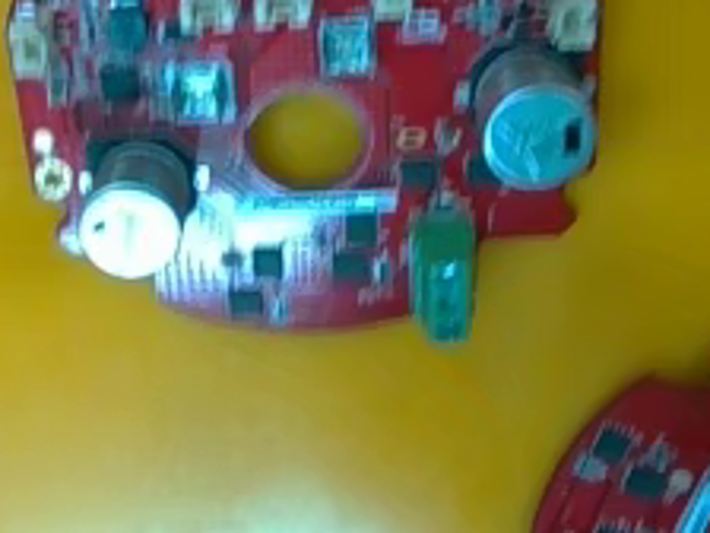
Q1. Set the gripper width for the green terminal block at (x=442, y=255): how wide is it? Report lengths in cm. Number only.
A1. 1.0

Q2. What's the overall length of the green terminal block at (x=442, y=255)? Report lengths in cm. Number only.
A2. 2.1

